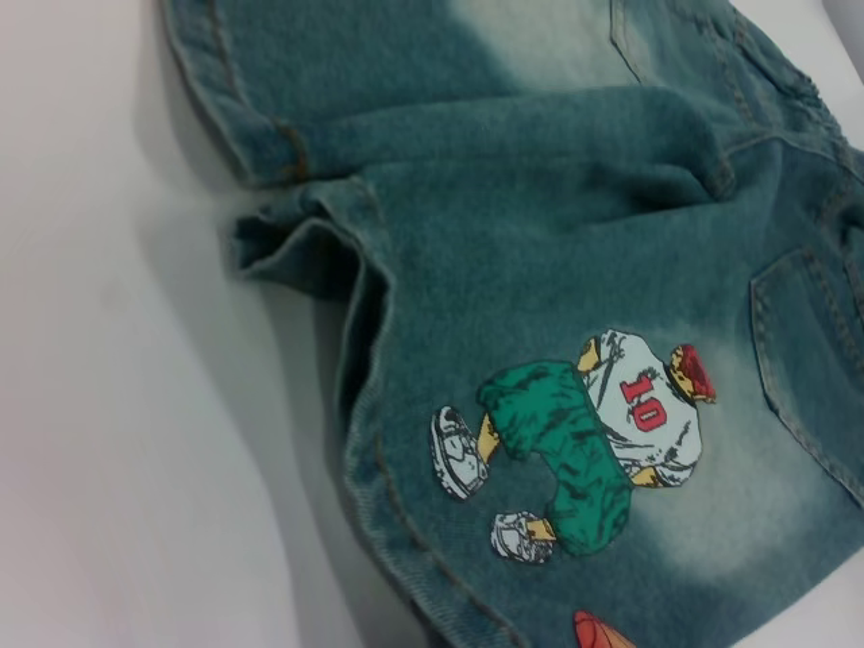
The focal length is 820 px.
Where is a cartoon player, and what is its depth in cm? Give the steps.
Location: (594, 432)
Edge pixels: (540, 362), (623, 528)
Size in pixels = sqrt((623 - 540)^2 + (528 - 362)^2) = 186 px
Actual size ≈ 5.7 cm
Distance from the camera = focal length * actual size / size in pixels = 820 * 5.7 / 186 = 25.1 cm
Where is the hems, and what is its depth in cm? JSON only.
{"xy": [366, 312], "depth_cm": 19.7}
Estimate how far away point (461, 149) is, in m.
0.241
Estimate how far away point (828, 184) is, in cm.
46.9
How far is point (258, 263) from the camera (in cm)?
18.9
